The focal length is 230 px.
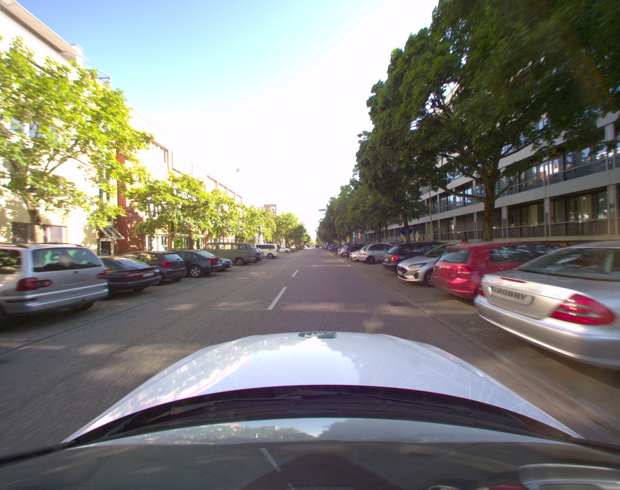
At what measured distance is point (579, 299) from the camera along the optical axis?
2324mm

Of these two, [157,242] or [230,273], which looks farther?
[157,242]

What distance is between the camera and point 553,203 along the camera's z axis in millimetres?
18424

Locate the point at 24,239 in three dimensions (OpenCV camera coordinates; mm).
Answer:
(-17539, -245, 14057)

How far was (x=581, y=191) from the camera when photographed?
635 inches

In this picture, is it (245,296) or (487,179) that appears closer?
(245,296)

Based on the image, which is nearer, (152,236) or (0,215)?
(0,215)

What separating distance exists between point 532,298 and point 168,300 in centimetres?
848

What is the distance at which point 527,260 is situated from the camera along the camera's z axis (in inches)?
143

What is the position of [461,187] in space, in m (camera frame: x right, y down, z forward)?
(18.57, -7.05, 29.37)

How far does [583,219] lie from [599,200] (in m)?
1.83

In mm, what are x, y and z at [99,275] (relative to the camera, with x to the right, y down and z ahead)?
(-5379, 789, 5817)

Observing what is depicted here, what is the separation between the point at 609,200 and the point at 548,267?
58.8ft

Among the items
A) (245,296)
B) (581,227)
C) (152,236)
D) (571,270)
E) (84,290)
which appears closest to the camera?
(571,270)

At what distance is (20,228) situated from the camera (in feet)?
45.7

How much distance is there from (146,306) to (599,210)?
25.4 meters

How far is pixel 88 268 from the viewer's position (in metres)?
5.60

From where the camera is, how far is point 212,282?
10.8 meters

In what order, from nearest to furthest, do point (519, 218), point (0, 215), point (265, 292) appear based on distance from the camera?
point (265, 292), point (0, 215), point (519, 218)

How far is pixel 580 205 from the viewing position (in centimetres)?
1658

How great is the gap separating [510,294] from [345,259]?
20.4m

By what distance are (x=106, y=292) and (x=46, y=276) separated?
1268mm

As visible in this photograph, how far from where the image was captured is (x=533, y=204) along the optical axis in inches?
797
